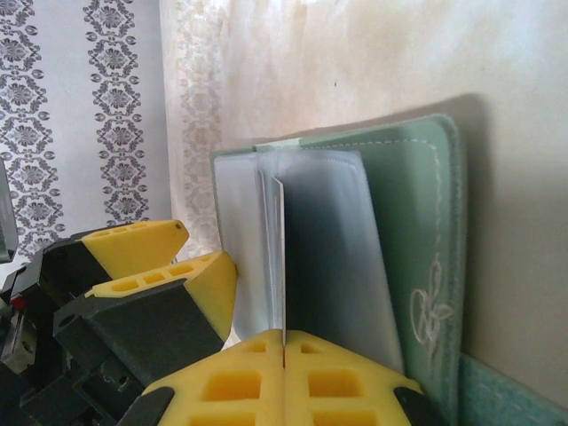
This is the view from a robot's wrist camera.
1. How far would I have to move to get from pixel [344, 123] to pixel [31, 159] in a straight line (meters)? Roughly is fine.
0.60
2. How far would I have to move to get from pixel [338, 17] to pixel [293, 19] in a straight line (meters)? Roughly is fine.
0.03
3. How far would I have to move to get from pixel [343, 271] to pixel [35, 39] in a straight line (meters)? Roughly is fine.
0.62
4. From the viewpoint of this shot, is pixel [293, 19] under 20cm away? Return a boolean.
true
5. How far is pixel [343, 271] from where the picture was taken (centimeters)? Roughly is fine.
9
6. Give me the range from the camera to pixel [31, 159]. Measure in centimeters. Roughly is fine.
53
